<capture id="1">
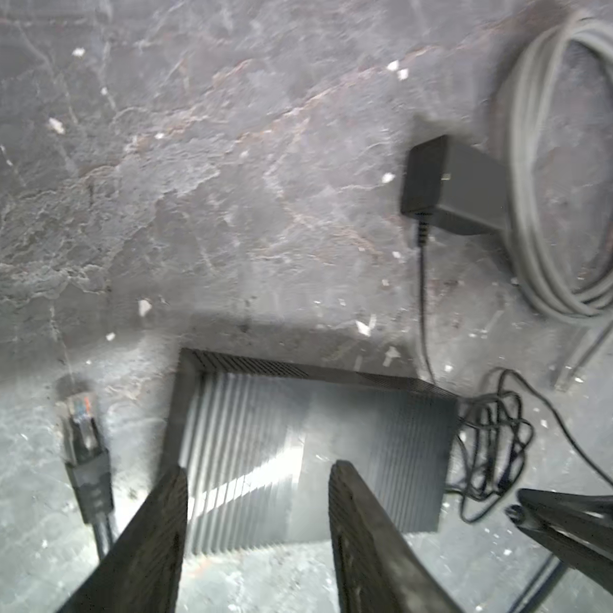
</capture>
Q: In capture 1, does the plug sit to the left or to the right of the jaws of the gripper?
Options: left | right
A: right
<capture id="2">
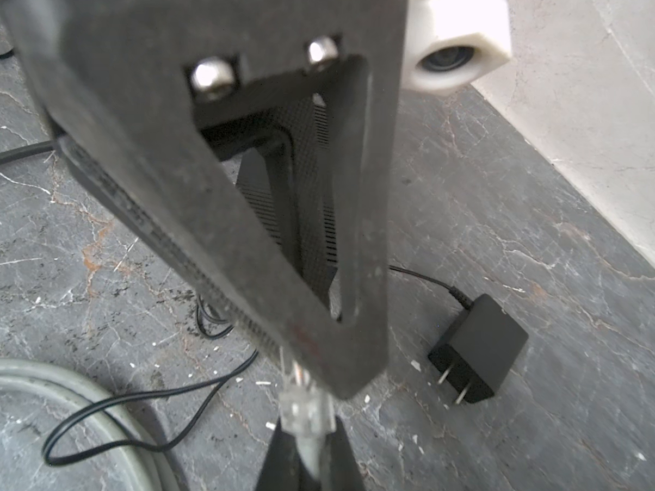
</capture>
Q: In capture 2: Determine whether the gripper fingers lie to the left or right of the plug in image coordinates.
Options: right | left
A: left
